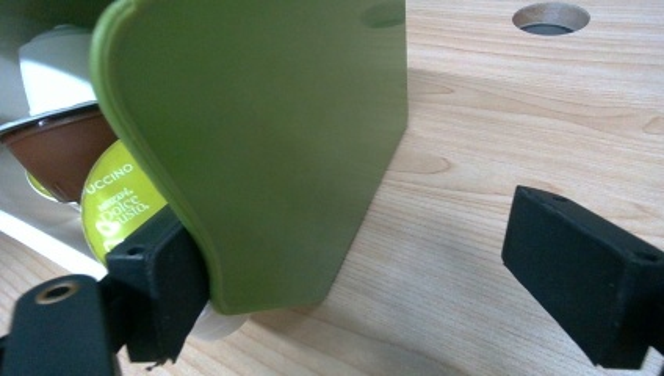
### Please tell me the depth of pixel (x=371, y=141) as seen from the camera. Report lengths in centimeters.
15.9 cm

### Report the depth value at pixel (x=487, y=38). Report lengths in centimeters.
25.2 cm

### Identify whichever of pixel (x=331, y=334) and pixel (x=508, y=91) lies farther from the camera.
pixel (x=508, y=91)

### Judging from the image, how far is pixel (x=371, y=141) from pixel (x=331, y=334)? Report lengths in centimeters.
8.6 cm

